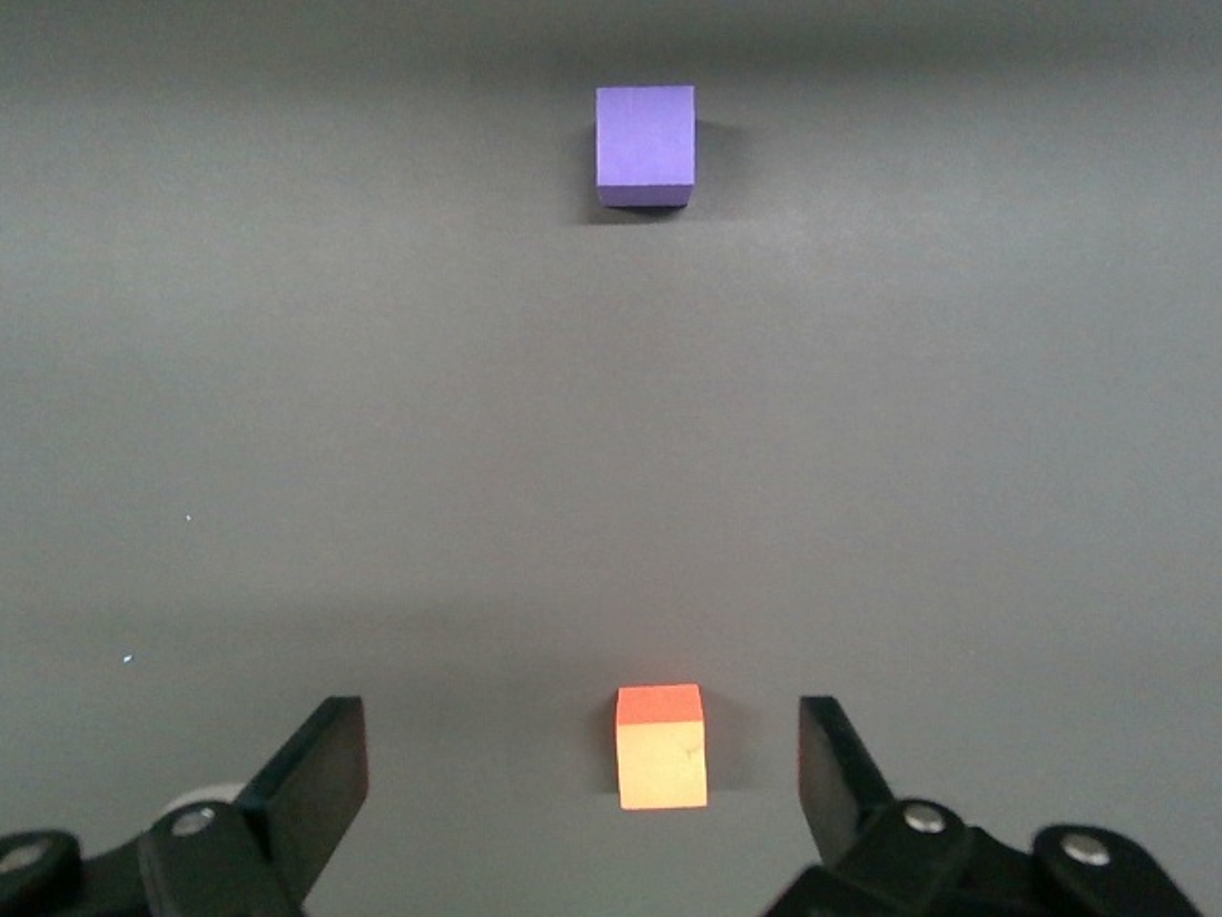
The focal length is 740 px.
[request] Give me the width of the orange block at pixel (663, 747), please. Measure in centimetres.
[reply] 6.2 centimetres
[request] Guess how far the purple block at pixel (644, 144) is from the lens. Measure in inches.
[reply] 18.3 inches
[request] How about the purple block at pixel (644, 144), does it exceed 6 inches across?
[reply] no
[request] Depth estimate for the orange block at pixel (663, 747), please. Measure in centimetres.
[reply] 51.3 centimetres
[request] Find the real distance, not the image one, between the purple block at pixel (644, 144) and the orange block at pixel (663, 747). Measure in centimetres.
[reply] 40.2 centimetres
